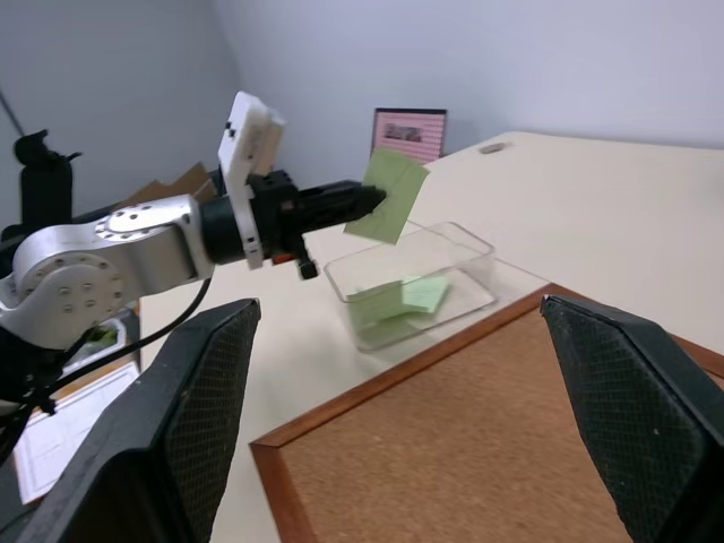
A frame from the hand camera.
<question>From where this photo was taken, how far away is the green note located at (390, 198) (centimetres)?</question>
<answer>~34.1 centimetres.</answer>
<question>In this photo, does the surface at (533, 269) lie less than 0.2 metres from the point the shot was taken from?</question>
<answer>No.</answer>
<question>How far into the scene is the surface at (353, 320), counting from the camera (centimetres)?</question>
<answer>~39.1 centimetres.</answer>
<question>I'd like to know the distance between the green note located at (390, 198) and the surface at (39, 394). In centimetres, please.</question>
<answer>~27.2 centimetres.</answer>
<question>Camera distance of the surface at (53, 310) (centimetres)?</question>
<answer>~26.2 centimetres.</answer>
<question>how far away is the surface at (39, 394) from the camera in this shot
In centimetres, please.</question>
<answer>~27.9 centimetres.</answer>
